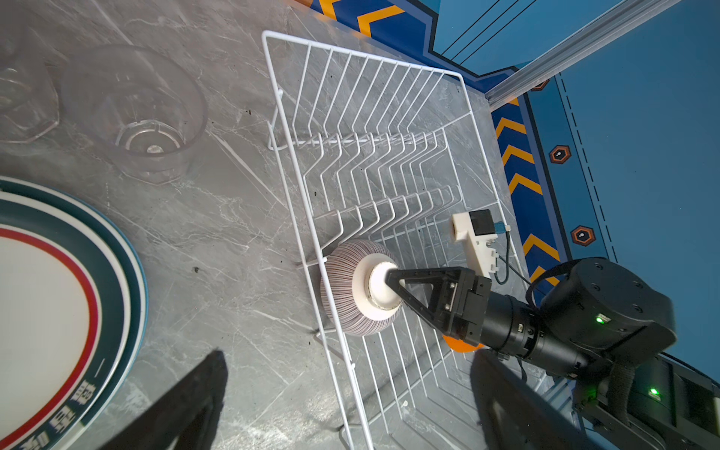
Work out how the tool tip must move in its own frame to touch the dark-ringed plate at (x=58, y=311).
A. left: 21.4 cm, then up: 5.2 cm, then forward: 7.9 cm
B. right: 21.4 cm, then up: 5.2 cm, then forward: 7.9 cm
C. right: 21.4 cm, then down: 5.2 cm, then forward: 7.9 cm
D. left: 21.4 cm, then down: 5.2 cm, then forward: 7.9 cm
D. left: 21.4 cm, then down: 5.2 cm, then forward: 7.9 cm
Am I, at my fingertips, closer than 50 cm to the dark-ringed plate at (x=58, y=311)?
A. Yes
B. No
A. Yes
